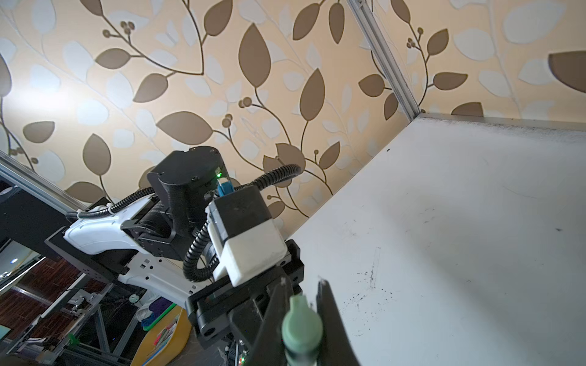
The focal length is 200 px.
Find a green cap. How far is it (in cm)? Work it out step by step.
Location: (302, 328)
Endpoints: (282, 332), (322, 327)
Apparent size = sqrt((322 - 282)**2 + (332 - 327)**2) = 40 px
Real size ~ 1.3 cm
Depth = focal length * real size / apparent size = 200 * 1.3 / 40 = 6.5 cm
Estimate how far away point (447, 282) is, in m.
0.336
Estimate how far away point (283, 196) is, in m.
0.774
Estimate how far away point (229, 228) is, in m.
0.114
